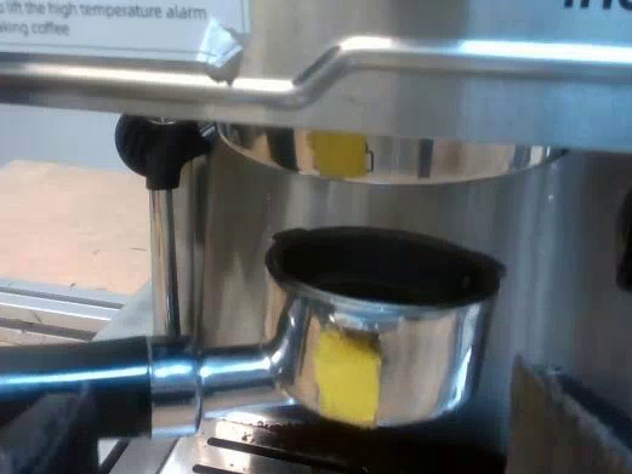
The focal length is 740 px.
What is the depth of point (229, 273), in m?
0.289
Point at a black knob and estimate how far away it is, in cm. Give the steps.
Position in the image: (155, 149)
Edge pixels: (118, 150), (194, 157)
Span in the image = √((194 − 118)² + (157 − 150)²) = 76 px
True span ≈ 2.7 cm
Distance from the camera = focal length × true span / span in the image = 740 × 2.7 / 76 = 26.3 cm
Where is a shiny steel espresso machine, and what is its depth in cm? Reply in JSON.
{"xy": [393, 335], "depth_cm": 17.2}
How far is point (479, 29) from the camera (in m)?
0.122
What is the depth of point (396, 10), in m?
0.125
